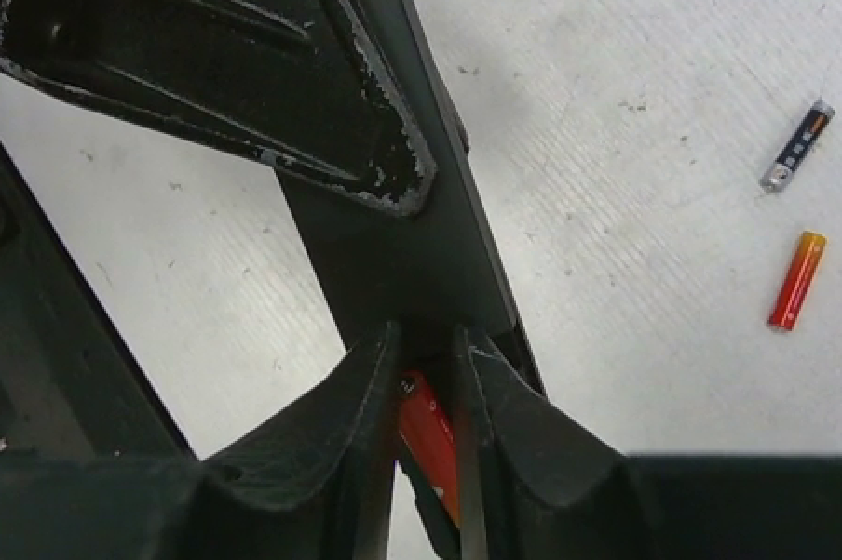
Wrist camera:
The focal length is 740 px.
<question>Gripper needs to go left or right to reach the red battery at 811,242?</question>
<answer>right</answer>
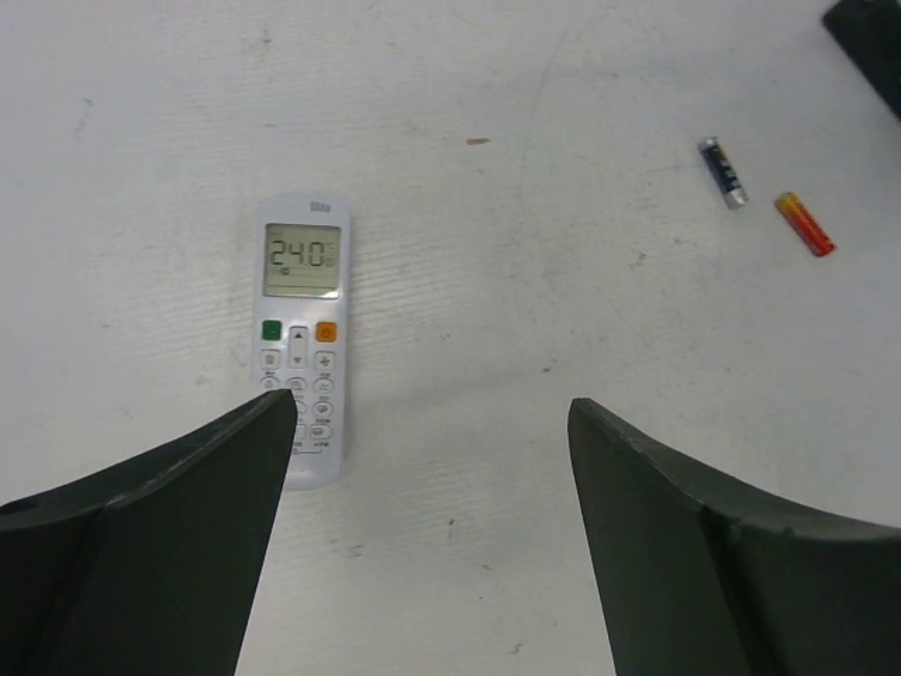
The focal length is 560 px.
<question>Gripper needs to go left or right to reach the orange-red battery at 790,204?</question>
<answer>right</answer>
